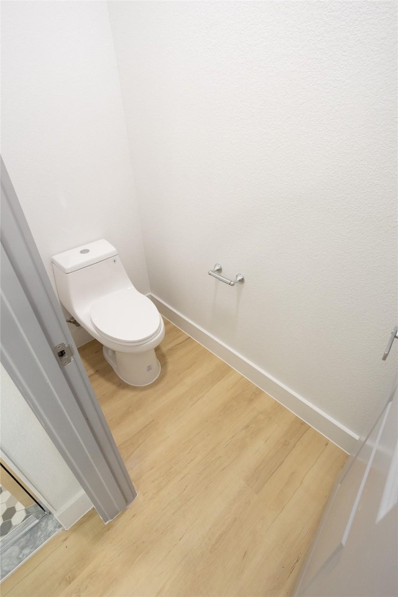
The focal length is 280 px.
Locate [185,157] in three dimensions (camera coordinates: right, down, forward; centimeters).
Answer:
(-7, -67, 132)

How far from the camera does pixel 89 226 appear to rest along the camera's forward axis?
5.52 ft

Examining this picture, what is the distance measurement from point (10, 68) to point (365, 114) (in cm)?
139

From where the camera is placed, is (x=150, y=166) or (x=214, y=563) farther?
(x=150, y=166)

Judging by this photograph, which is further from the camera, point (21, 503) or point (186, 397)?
point (186, 397)

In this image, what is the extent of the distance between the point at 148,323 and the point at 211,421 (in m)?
0.61

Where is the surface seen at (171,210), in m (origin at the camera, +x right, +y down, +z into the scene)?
(-0.16, -0.50, 1.58)

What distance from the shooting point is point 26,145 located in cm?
131

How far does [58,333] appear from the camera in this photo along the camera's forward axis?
671 mm

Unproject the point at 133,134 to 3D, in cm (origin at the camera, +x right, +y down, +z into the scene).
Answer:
(-37, -92, 157)

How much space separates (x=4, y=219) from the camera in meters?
0.50

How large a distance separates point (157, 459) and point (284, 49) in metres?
1.66

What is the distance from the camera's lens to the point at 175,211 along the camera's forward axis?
1553mm

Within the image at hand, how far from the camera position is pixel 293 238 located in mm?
1081

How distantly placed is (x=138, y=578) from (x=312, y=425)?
3.19 feet

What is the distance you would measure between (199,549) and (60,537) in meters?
0.55

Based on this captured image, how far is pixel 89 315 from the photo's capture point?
158cm

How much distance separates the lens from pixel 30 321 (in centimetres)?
60

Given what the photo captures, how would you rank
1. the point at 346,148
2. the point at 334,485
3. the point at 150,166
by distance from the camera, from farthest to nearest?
the point at 150,166 → the point at 334,485 → the point at 346,148

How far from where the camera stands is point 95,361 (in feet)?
6.05

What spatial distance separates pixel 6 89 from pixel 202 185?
916mm

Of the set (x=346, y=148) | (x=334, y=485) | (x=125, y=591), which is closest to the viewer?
(x=346, y=148)

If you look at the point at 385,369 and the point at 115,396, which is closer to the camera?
the point at 385,369
